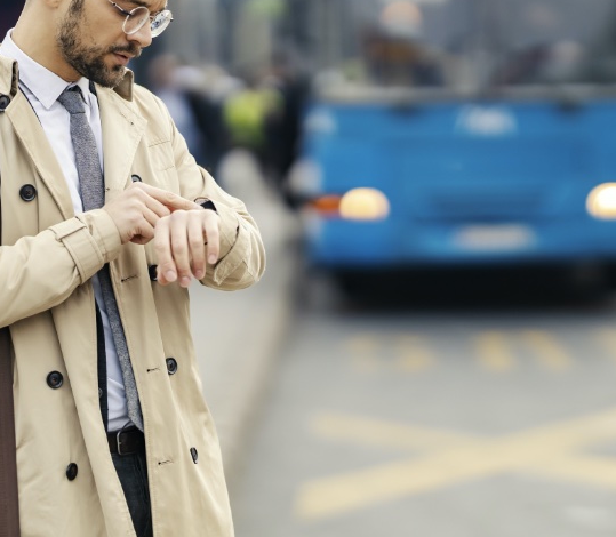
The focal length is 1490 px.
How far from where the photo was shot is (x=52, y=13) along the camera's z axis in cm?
227

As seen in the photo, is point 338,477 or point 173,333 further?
point 338,477

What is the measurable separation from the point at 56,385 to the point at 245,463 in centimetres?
458

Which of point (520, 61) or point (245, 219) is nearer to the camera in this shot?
point (245, 219)

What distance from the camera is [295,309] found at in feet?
37.4

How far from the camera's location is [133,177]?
2.36 meters

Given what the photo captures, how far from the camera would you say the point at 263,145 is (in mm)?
17191

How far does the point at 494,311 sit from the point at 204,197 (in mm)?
8816

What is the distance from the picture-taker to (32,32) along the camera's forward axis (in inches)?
90.3

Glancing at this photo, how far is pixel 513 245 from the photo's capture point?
10562 millimetres

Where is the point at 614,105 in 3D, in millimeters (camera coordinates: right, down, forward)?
(2121, -1128, 10329)

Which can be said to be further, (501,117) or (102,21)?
(501,117)

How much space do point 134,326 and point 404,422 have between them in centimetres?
540

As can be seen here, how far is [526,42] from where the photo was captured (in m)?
10.4

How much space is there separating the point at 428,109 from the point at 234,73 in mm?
29573

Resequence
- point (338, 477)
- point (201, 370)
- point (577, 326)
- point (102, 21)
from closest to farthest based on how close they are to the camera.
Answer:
point (102, 21)
point (338, 477)
point (201, 370)
point (577, 326)

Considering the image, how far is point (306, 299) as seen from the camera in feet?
39.2

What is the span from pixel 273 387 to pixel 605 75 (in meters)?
3.60

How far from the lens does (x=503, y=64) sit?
10.4 m

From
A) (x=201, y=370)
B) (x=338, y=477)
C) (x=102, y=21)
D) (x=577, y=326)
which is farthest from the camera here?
(x=577, y=326)

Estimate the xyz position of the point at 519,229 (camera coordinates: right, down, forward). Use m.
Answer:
(1.49, -0.28, 10.53)

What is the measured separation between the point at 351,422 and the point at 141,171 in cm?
534

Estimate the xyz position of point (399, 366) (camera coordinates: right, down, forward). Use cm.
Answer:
(56, 59, 909)
